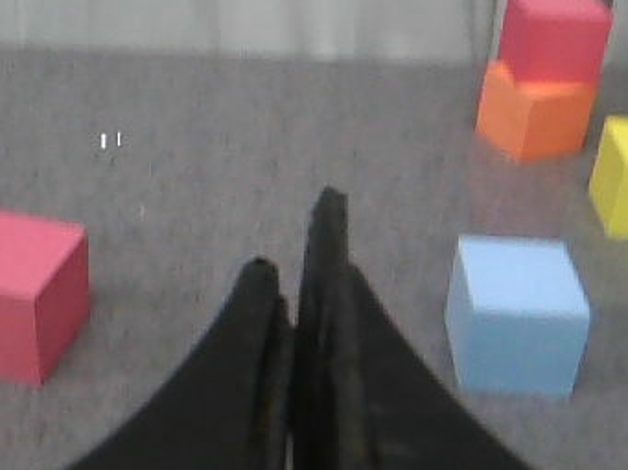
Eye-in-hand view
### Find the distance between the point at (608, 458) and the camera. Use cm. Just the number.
46

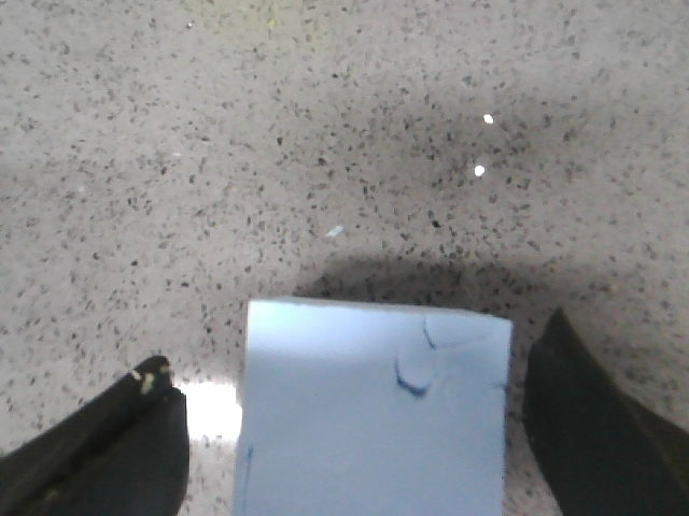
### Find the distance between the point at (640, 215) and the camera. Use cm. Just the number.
17

